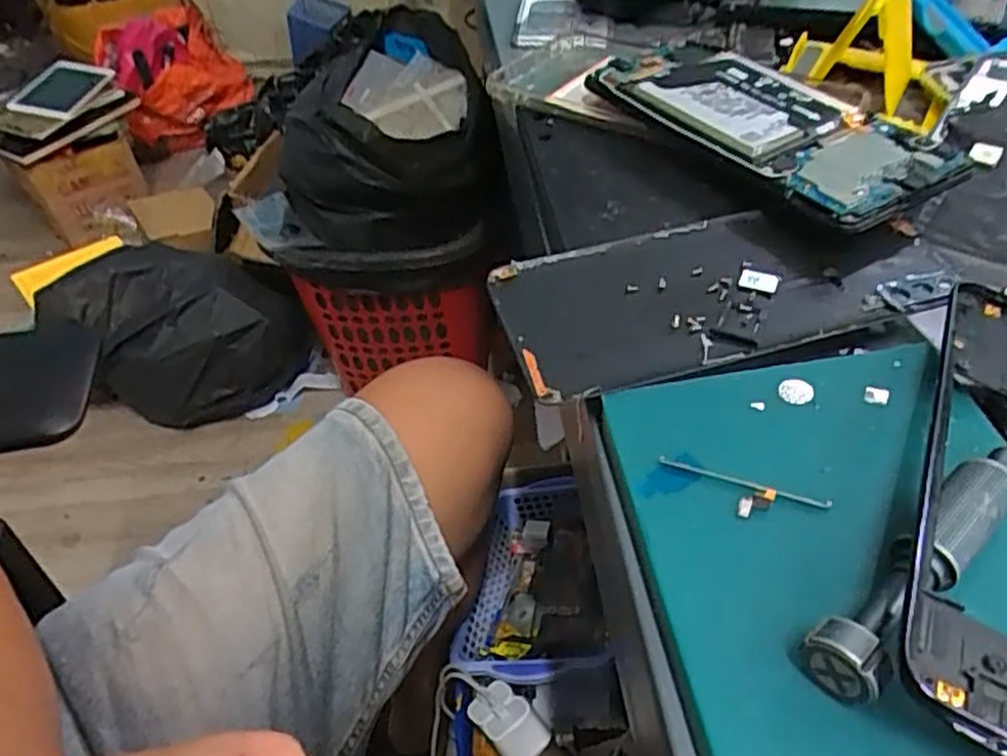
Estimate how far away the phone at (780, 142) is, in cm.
30.1
